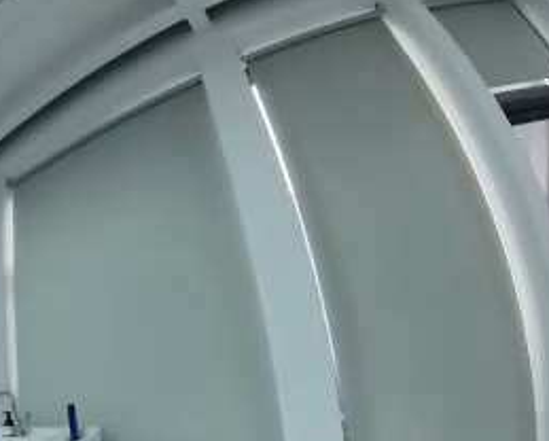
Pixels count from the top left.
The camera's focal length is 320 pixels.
What is the depth value of point 246,429?
Options: 1.16 metres | 1.77 metres | 2.71 metres
Answer: 1.16 metres
camera to point 34,382 distance pls
Options: 2.07 metres | 1.32 metres
Answer: 1.32 metres
Estimate the camera's range to point 157,437.
Options: 0.34 metres | 0.63 metres | 1.17 metres
Answer: 1.17 metres
Straight-line distance, point 246,429 to point 9,374?
Options: 2.56 metres | 1.49 metres
Answer: 1.49 metres
How much distance separates the camera from point 9,374?
Options: 0.27 metres | 0.12 metres | 0.60 metres | 1.31 metres
Answer: 1.31 metres
In this picture, how far from the camera is point 96,325?
Options: 2.17 metres | 1.40 metres | 0.91 metres
Answer: 1.40 metres
